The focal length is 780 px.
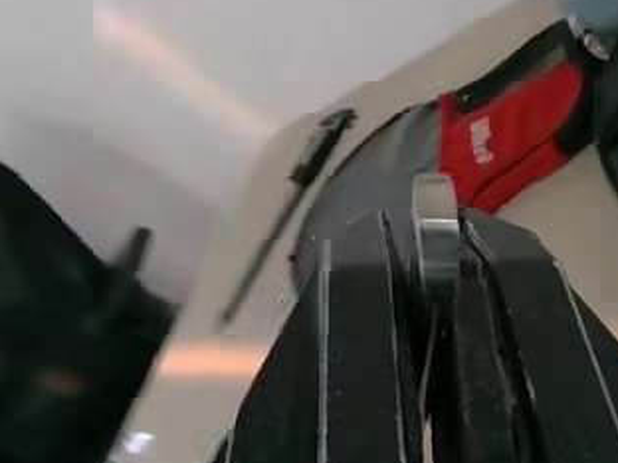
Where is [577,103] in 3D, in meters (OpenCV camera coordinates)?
(0.152, -0.072, 0.433)

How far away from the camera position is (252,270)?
746 millimetres

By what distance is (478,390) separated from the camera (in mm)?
67

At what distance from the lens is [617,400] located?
0.06 m

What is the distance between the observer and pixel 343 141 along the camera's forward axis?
0.73 meters

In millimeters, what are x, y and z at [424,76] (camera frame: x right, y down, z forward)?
(100, -133, 661)

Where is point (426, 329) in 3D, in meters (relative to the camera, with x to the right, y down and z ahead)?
(0.012, 0.010, 0.077)

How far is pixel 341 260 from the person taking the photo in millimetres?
80

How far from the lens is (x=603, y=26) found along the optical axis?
0.44 metres

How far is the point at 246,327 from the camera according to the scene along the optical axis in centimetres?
68.9

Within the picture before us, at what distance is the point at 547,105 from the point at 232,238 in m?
0.45

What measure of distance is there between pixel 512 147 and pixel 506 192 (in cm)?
2.8

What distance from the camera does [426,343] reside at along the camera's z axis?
7.8 cm

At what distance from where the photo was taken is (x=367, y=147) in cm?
64.2
